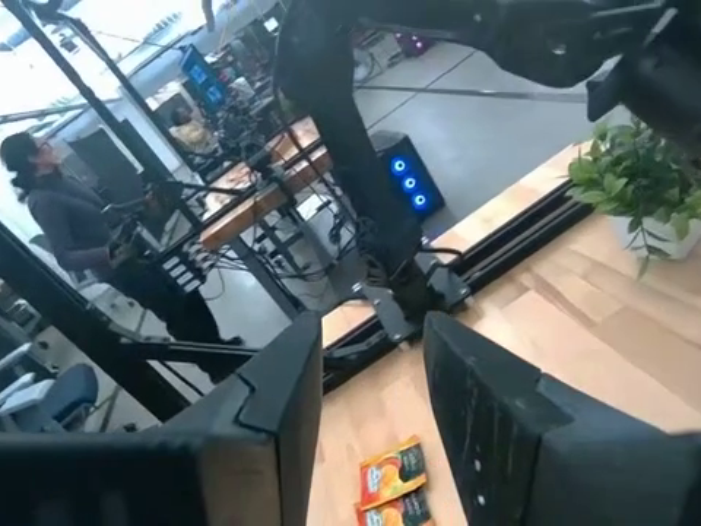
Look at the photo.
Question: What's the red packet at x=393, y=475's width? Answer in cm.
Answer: The red packet at x=393, y=475 measures 7.4 cm across.

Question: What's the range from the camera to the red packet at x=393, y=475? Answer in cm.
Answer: The depth of the red packet at x=393, y=475 is 49.3 cm.

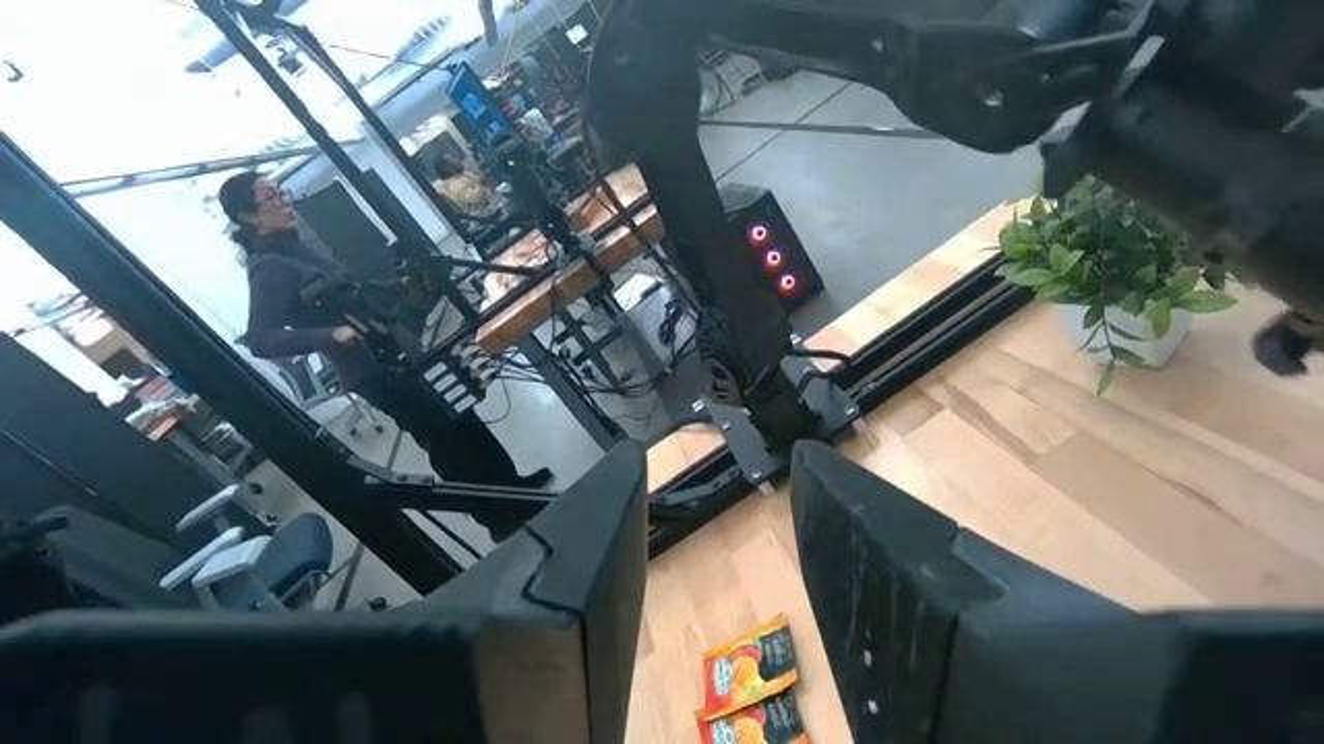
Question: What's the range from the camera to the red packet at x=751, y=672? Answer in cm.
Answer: The depth of the red packet at x=751, y=672 is 49.2 cm.

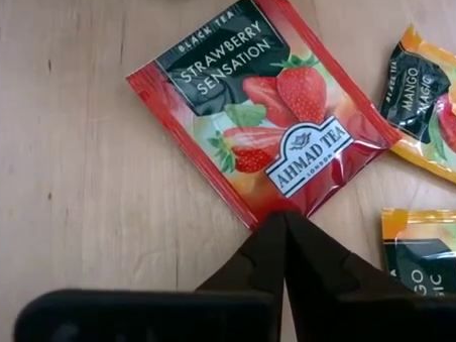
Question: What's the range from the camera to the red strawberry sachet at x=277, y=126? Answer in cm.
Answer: The depth of the red strawberry sachet at x=277, y=126 is 11.1 cm.

